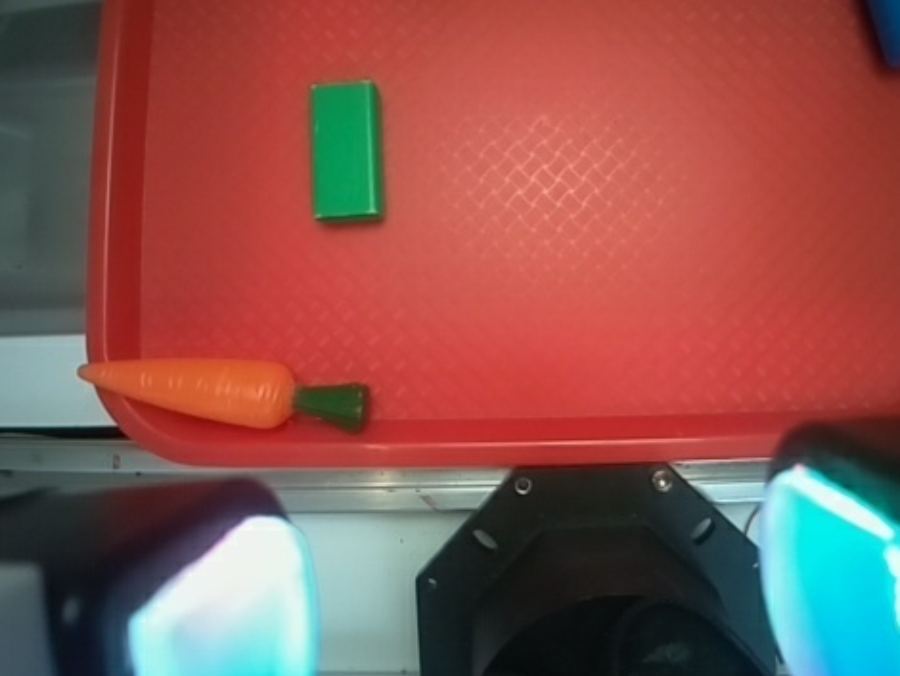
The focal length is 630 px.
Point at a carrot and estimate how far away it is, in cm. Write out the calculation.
Location: (211, 389)
Edge pixels: (221, 423), (227, 360)
Span in pixels = √((227 − 221)² + (423 − 360)²) = 63 px
Physical span ≈ 2.6 cm
Depth = focal length × physical span / span in pixels = 630 × 2.6 / 63 = 26.0 cm
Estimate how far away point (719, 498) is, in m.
0.273
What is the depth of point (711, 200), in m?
0.286
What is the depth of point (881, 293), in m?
0.284
